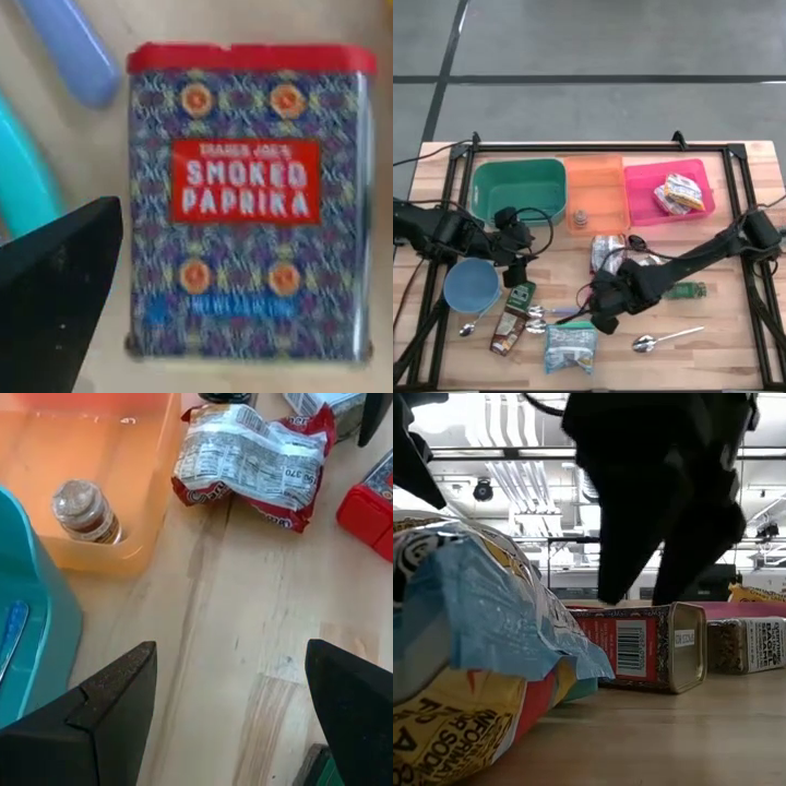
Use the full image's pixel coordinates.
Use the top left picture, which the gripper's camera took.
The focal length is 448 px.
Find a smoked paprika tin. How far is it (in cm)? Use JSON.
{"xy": [251, 218], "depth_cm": 11.3}
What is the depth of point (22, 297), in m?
0.067
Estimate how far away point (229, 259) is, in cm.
11.3
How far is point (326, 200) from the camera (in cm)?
11.2
